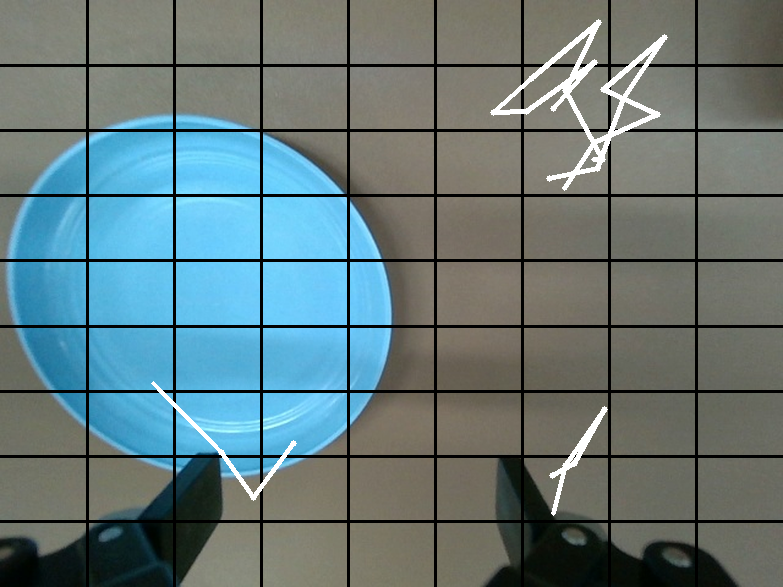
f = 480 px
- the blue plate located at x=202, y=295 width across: 20.1 centimetres
